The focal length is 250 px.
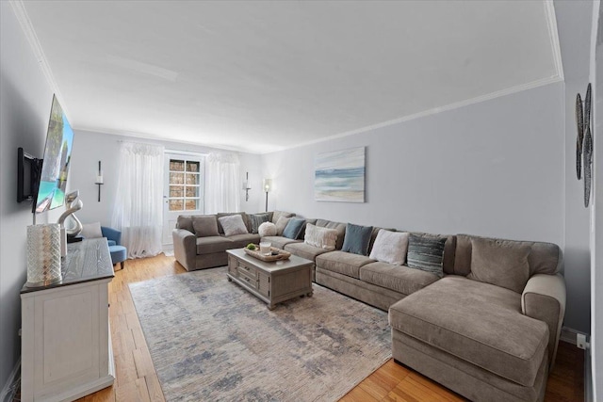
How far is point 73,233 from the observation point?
265 cm

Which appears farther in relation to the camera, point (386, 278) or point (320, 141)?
point (320, 141)

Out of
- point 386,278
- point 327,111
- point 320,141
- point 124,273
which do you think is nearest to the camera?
point 386,278

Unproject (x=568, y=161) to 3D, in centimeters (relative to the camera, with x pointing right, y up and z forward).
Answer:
(240, 36, 223)

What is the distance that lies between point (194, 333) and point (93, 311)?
2.94ft

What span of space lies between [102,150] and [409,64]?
201 inches

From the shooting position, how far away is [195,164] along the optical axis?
5.64 metres

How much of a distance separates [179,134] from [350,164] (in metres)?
3.16

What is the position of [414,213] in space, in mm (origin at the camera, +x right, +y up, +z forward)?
(1538, -167, 3387)

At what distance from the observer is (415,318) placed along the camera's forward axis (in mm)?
1758

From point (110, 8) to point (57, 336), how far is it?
79.3 inches

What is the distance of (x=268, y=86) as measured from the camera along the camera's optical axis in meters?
2.52

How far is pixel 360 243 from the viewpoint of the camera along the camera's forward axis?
11.6 ft

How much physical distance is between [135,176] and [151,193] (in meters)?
0.41

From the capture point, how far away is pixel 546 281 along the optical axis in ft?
6.46

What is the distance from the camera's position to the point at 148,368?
1.83m

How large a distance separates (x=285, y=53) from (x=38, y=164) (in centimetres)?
197

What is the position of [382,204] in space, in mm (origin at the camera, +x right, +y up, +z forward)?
(1224, -57, 3768)

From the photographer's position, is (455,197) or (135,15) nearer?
(135,15)

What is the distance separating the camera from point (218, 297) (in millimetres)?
2988

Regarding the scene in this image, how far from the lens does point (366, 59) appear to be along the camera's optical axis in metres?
2.01

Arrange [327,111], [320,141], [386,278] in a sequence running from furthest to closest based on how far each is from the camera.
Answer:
1. [320,141]
2. [327,111]
3. [386,278]

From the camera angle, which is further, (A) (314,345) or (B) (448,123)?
(B) (448,123)
